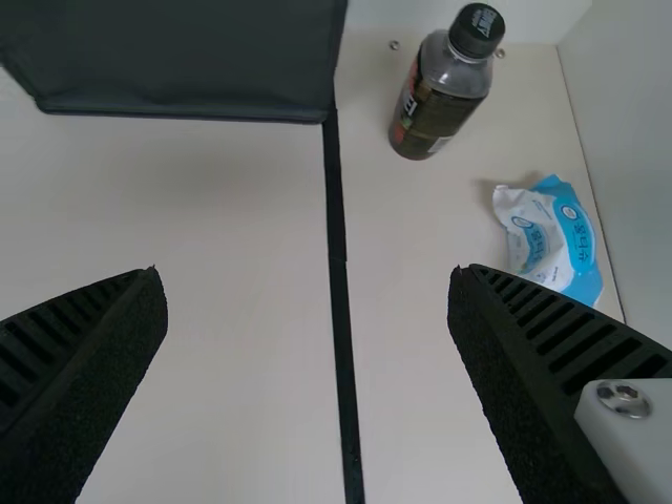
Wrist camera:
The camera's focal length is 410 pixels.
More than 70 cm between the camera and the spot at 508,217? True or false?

False

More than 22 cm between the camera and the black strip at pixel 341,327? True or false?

True

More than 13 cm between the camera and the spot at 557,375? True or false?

False

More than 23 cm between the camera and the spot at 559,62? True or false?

True

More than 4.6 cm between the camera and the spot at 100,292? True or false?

True

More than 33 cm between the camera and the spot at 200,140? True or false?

True

